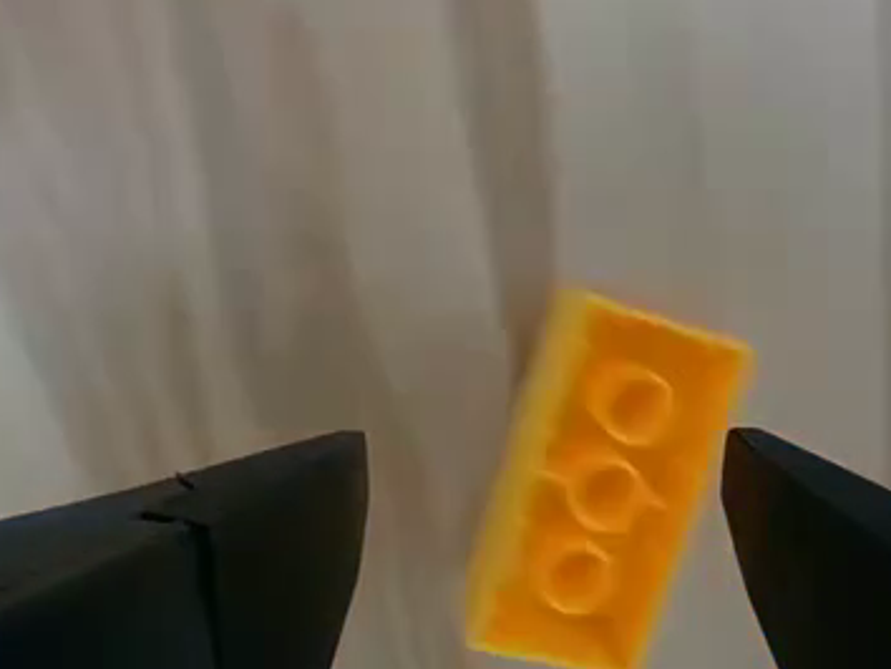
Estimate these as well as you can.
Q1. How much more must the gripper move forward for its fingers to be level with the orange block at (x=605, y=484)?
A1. 0.9 in ahead.

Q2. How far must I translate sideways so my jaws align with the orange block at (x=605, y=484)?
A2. Should be 0.5 in to the right.

